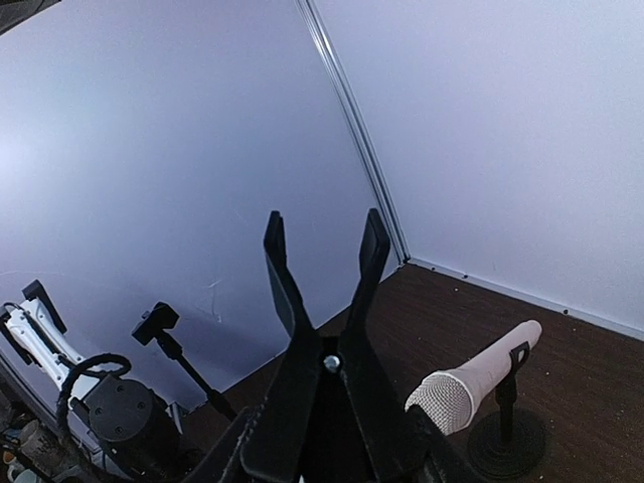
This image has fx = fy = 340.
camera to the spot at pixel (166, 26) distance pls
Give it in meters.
Close to 0.567 m.

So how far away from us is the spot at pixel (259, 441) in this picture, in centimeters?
Maybe 6.4 cm.

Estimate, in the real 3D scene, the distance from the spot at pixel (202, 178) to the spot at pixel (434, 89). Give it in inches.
Around 19.6 in, point to point.

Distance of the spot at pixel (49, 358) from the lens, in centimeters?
Somewhere near 28.6 cm.

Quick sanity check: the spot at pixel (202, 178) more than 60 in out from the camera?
no

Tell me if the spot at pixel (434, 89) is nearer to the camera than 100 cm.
yes

